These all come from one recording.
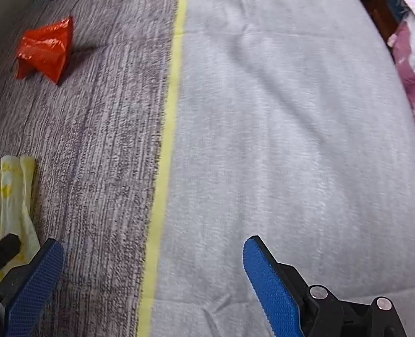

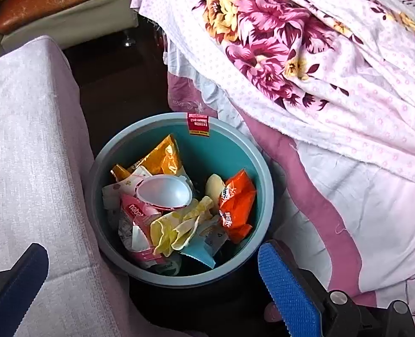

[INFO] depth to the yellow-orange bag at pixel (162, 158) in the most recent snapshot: 37.3 centimeters.
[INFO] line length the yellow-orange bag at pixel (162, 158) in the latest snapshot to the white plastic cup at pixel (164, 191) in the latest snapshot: 6.7 centimeters.
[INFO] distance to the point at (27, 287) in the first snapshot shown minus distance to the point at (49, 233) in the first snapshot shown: -13.3 centimeters.
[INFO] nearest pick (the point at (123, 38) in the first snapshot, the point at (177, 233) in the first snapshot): The point at (177, 233) in the first snapshot.
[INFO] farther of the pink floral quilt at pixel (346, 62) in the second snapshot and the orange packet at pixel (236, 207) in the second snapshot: The orange packet.
